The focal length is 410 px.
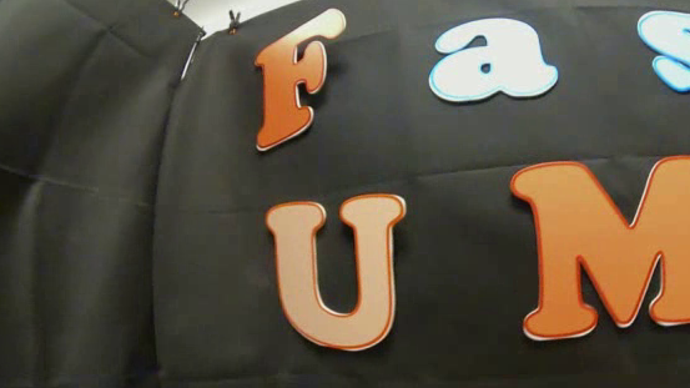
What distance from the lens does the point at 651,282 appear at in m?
0.492

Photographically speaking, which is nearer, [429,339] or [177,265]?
[429,339]

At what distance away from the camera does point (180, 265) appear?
90.2 centimetres

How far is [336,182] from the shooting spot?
81.7 centimetres

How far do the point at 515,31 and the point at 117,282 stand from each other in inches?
41.03

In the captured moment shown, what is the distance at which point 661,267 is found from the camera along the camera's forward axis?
1.582ft

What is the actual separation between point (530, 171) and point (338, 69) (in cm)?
52.2

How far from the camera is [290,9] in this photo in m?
1.046

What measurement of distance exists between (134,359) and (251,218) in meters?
0.455

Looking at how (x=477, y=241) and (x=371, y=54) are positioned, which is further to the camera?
(x=371, y=54)

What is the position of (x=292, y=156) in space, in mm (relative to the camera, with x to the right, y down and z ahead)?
(-117, -95, 878)

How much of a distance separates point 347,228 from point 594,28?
0.711 m

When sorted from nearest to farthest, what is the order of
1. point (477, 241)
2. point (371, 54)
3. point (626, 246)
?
point (626, 246) < point (477, 241) < point (371, 54)

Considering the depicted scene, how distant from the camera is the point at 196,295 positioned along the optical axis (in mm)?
862

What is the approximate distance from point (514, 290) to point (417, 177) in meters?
0.295

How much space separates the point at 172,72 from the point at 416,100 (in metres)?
0.772

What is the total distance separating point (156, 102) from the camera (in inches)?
40.89

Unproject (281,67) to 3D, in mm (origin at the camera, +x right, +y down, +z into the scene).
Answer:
(-176, -364, 970)

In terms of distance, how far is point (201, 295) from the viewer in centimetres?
85.8

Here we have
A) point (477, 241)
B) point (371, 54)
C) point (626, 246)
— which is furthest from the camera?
point (371, 54)

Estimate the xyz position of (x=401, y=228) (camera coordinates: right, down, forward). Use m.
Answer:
(0.103, 0.073, 0.730)

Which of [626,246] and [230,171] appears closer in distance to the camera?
[626,246]

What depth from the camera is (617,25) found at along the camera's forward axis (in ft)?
2.145
